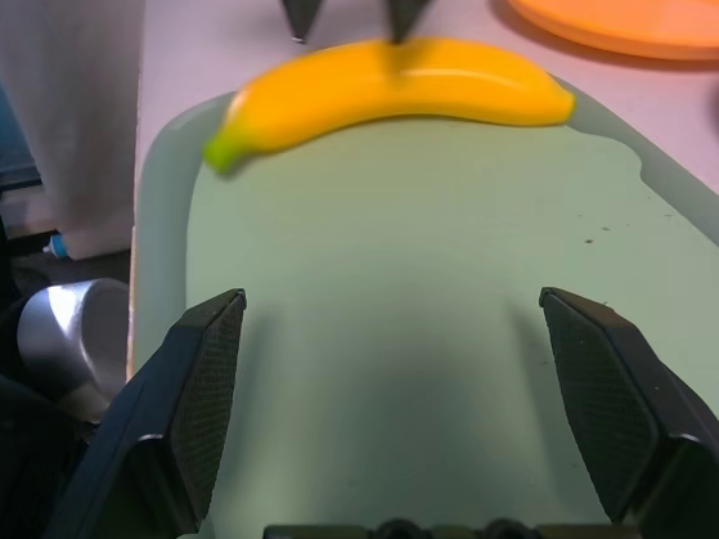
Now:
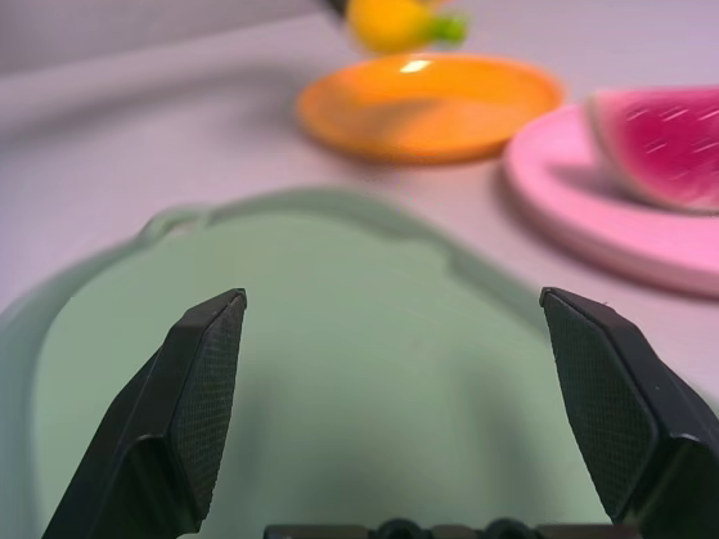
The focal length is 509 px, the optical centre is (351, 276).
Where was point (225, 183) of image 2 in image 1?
hidden
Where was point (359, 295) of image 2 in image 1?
[531, 182]
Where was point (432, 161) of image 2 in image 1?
[647, 59]
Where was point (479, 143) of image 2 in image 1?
[716, 45]
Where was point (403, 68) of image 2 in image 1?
out of view
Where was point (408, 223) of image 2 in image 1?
[603, 120]
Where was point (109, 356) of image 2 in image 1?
[267, 183]
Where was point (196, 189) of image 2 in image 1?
hidden
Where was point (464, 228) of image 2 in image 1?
[671, 139]
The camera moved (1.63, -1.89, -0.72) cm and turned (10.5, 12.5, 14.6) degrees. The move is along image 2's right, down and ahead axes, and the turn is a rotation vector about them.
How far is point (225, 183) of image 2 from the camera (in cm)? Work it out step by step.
In image 1: hidden, so can't triangulate
Depth by eye ≈ 31.6 cm
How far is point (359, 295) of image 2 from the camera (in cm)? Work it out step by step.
In image 1: (531, 182)
Lens distortion: small
With the camera's turn undone = (531, 182) rotated by (-10.5, -12.5, -14.6) degrees = (396, 252)
Shift in y = 252 - 295 = -43 px
Pixels from centre = 252 - 276 = -24 px
Depth = (focal length * move down - pixels from centre * move ahead) / shift = (509 * (-1.89) - (-24) * (-0.72)) / (-43) = (-962.01 - 17.28) / (-43) = -979.29 / (-43) = 22.8 cm
